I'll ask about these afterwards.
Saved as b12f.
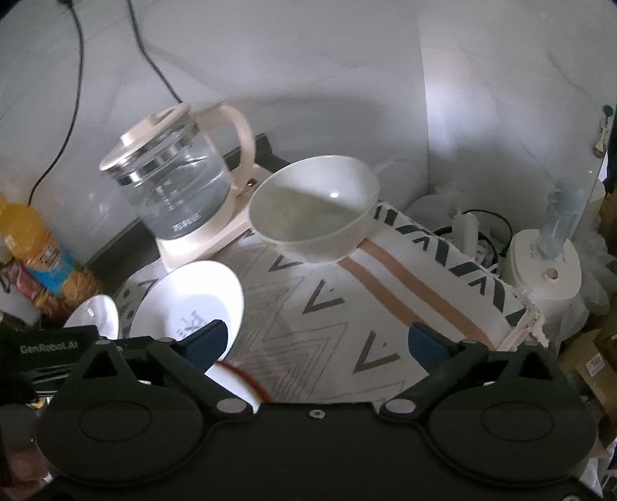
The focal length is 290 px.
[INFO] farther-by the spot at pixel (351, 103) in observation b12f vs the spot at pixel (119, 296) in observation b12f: 23 centimeters
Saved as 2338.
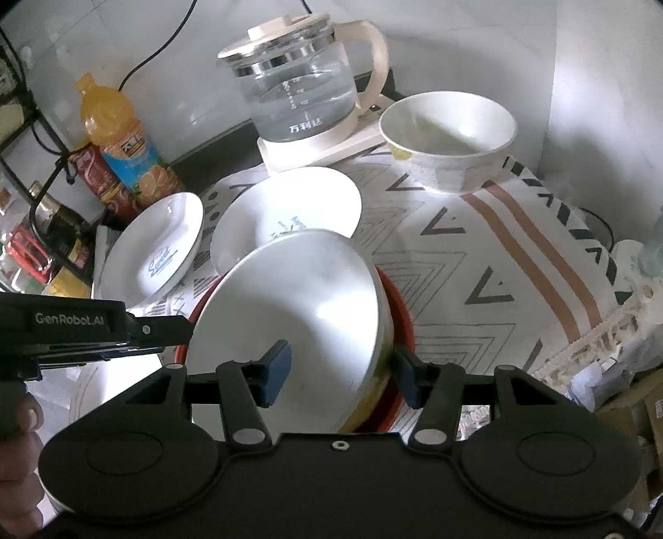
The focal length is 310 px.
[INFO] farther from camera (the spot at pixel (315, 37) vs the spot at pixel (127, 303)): the spot at pixel (127, 303)
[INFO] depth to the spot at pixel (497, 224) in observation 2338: 29 centimeters
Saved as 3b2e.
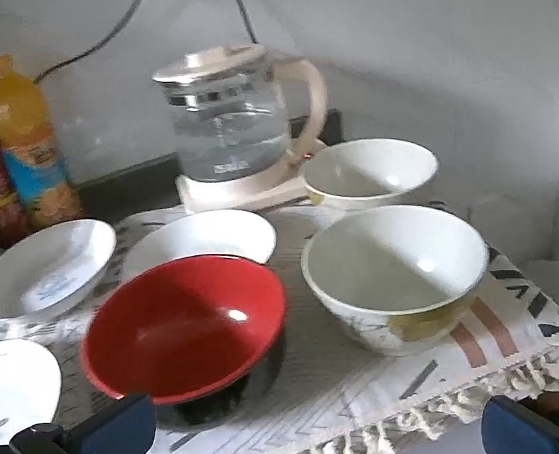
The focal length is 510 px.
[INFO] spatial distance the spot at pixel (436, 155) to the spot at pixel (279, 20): 41 centimeters
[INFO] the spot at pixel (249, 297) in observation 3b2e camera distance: 43 centimeters
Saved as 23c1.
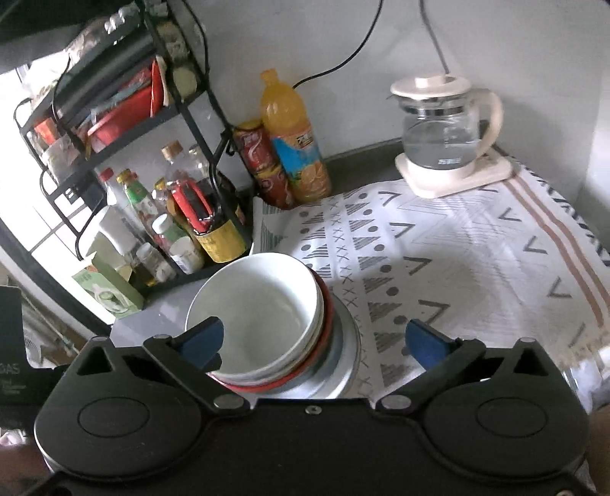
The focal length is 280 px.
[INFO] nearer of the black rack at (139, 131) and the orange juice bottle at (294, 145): the black rack
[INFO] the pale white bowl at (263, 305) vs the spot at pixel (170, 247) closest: the pale white bowl at (263, 305)
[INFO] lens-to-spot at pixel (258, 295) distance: 34 centimeters
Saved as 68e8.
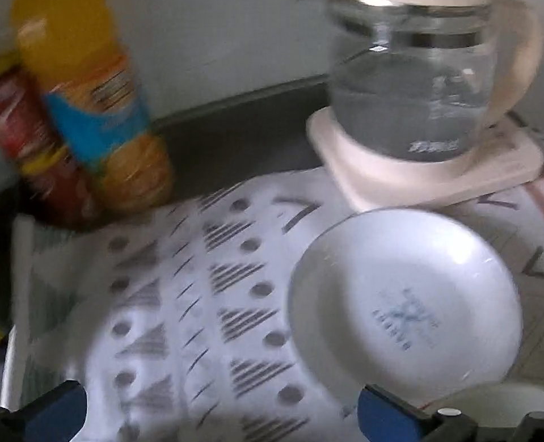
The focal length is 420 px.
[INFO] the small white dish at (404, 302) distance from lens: 32 centimeters
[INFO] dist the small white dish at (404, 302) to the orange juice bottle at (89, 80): 30 centimeters
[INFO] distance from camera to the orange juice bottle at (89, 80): 30 centimeters
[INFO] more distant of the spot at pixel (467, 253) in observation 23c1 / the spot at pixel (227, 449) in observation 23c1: the spot at pixel (467, 253) in observation 23c1
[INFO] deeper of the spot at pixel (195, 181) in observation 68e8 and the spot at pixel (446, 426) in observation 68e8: the spot at pixel (195, 181) in observation 68e8
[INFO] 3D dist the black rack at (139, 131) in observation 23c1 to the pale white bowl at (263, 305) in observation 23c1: 32 centimeters
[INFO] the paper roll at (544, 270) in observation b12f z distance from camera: 50 centimeters
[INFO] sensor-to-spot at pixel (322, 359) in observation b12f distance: 27 centimeters
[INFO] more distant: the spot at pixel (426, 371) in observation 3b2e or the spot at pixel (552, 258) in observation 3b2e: the spot at pixel (552, 258) in observation 3b2e
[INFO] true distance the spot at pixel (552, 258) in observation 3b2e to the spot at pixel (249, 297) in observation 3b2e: 101 centimeters
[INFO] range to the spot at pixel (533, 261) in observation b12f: 52 centimeters
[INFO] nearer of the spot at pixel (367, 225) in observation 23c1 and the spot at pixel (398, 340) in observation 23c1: the spot at pixel (398, 340) in observation 23c1
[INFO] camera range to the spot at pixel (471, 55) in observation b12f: 54 centimeters
